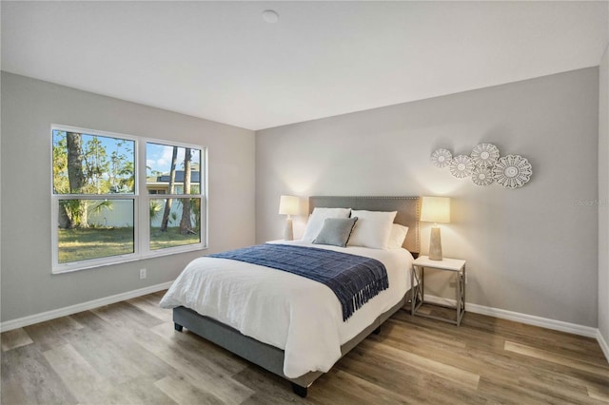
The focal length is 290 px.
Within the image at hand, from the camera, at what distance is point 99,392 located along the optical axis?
198cm

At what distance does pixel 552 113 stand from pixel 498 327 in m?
2.21

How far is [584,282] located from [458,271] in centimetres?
114

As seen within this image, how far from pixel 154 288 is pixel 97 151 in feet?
6.26

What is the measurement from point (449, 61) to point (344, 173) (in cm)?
202

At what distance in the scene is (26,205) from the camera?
296 cm

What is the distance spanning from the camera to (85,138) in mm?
3443

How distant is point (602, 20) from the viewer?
2.03 metres

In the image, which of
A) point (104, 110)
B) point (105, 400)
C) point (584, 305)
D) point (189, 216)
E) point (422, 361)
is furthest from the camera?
point (189, 216)

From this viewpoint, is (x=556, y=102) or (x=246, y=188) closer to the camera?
(x=556, y=102)

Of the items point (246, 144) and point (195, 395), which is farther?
point (246, 144)

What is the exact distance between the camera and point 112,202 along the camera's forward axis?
366 cm

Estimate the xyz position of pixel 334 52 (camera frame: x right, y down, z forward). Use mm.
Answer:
(256, -1278, 2484)

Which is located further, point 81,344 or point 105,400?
point 81,344

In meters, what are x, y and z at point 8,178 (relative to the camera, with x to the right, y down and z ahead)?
(-2.90, -0.24, 2.85)

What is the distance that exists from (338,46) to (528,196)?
246 centimetres

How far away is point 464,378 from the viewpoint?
212cm

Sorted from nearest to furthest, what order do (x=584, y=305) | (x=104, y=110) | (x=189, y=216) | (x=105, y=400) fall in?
(x=105, y=400)
(x=584, y=305)
(x=104, y=110)
(x=189, y=216)

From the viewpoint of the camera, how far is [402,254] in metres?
3.31

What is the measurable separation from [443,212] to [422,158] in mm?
784

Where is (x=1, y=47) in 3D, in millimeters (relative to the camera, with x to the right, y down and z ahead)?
(-2481, -1274, 2385)

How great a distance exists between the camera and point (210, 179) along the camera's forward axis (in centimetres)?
466

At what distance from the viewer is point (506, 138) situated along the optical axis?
3117 millimetres
